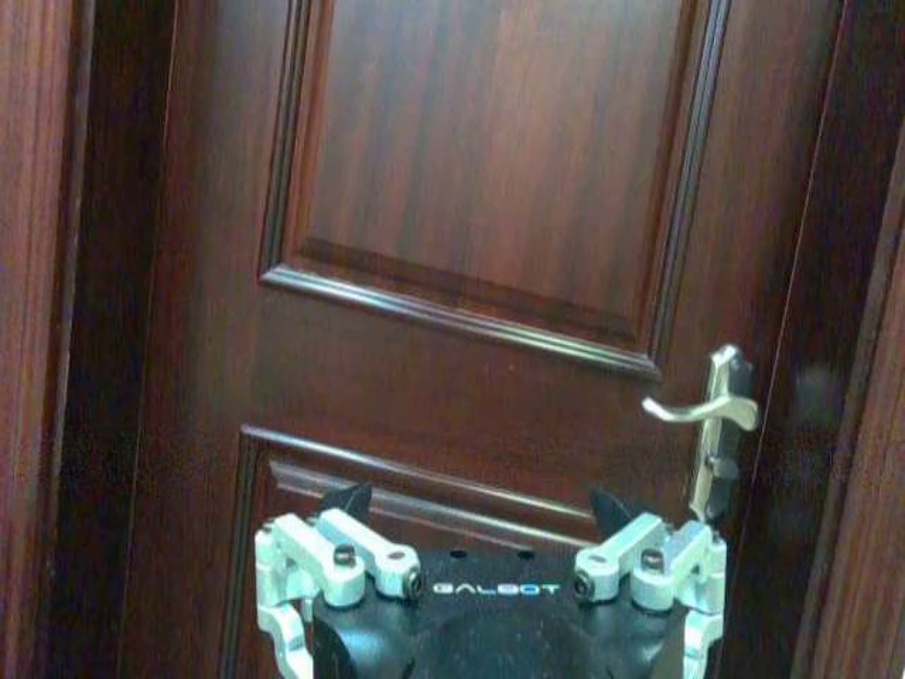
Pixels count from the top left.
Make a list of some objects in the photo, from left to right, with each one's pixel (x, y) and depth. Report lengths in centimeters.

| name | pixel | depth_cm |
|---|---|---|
| brown wooden door | [444, 256] | 49.6 |
| silver door handle | [744, 412] | 45.3 |

